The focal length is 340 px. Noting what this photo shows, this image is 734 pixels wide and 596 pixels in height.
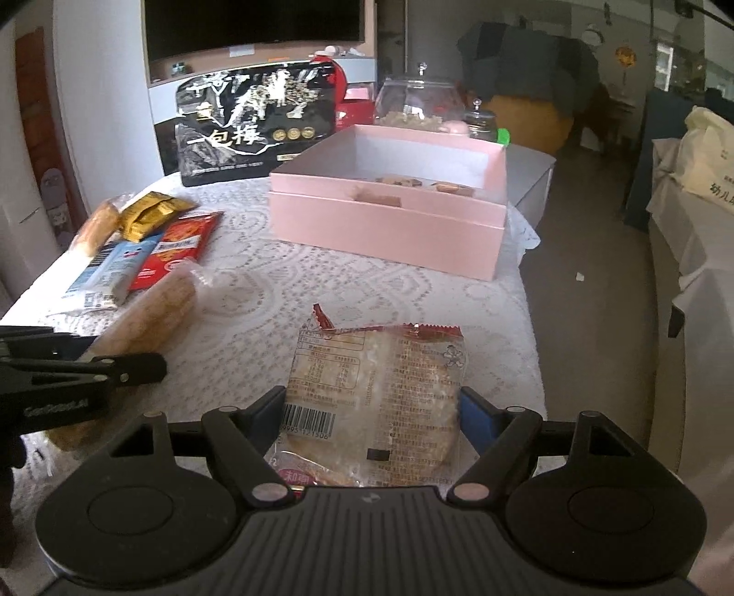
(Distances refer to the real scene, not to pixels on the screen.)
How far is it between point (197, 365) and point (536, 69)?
182.1cm

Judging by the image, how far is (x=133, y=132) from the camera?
45.66 inches

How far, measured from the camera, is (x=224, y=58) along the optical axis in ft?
4.72

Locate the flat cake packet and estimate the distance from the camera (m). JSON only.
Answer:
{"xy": [376, 394], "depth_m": 0.129}

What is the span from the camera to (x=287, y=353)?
206 millimetres

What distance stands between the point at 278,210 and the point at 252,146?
20.4 cm

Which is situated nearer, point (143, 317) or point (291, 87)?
point (143, 317)

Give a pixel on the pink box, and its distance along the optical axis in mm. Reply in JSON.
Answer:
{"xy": [390, 229], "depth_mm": 263}

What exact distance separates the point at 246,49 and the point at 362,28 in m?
0.99

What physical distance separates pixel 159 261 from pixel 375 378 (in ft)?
0.84

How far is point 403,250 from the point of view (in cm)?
27.0

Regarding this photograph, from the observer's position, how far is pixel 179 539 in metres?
0.04

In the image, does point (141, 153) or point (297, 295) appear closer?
point (297, 295)

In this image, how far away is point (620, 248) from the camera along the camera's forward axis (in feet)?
4.50

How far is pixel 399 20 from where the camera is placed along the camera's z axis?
209.4 cm

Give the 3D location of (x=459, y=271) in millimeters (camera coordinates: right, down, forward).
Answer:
(71, -31, 264)

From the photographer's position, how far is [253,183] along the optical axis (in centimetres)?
42.5

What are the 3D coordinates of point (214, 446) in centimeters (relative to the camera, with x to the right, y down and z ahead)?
(-3.6, 3.1, 6.9)

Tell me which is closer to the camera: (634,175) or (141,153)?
(141,153)
